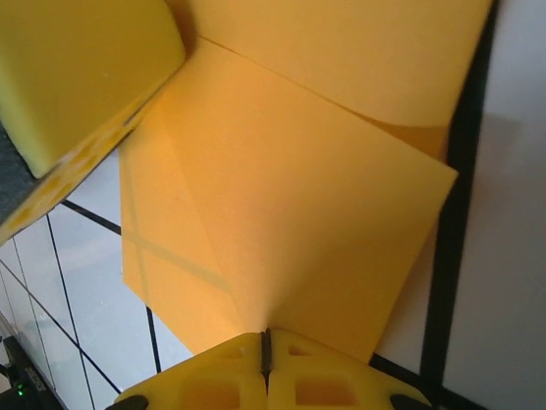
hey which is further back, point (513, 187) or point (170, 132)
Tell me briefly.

I think point (170, 132).

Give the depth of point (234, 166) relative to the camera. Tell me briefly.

Its depth is about 8.7 centimeters.

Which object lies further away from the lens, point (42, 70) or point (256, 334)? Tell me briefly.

Point (256, 334) is more distant.

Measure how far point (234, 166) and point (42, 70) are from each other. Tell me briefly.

About 4.0 centimeters.

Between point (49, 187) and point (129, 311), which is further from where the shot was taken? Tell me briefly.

Point (129, 311) is farther.

